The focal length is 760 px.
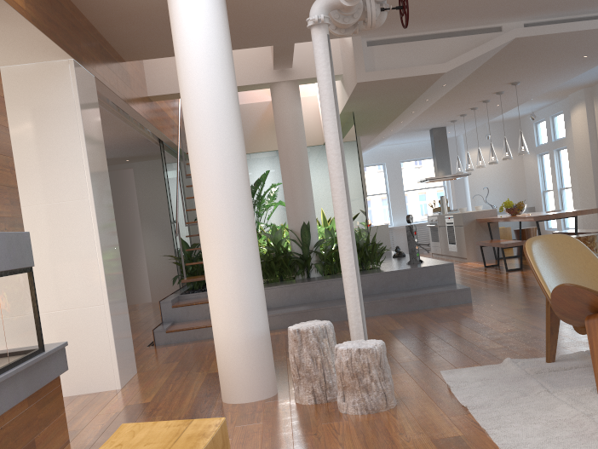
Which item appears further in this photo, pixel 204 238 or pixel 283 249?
pixel 283 249

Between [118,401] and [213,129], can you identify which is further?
[118,401]

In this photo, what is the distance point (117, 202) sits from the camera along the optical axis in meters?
12.9

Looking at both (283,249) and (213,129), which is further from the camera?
(283,249)

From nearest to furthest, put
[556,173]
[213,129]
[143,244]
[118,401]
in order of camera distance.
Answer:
1. [213,129]
2. [118,401]
3. [143,244]
4. [556,173]

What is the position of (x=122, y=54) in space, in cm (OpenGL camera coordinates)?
(-160, 154, -705)

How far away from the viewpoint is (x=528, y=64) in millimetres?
8995

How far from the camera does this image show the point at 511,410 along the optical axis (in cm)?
337

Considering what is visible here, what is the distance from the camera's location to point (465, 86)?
10.1 m

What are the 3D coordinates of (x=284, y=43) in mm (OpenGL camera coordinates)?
(-138, 1724, -7314)

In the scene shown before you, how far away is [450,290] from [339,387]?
3770mm

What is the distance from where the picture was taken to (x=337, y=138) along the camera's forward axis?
176 inches

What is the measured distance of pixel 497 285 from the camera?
8480mm

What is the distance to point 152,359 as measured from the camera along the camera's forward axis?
21.1 ft

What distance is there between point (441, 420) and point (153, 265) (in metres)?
9.82

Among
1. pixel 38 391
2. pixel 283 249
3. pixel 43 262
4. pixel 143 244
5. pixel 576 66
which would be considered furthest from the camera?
pixel 143 244

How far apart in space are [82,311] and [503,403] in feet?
9.91

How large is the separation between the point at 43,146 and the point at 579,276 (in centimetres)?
356

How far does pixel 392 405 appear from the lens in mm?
3711

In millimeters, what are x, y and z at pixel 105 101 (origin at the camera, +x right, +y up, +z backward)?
(-1744, 1102, -6983)

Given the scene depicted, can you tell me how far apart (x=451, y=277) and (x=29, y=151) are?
4.47 meters

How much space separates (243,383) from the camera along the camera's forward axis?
168 inches

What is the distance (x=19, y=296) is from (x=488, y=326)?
3.59 metres
